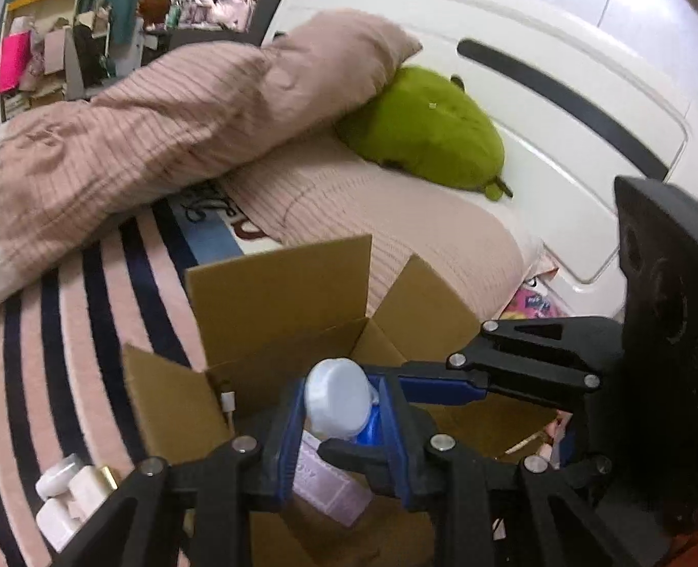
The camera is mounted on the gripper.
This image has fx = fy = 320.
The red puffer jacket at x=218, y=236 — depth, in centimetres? Not in view.
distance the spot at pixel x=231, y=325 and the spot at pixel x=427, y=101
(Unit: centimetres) 50.8 cm.
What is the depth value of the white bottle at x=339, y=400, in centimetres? 10.2 cm.
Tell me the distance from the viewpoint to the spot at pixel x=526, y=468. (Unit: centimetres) 6.1 cm.
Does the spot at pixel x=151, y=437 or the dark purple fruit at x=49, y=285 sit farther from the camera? Not visible.
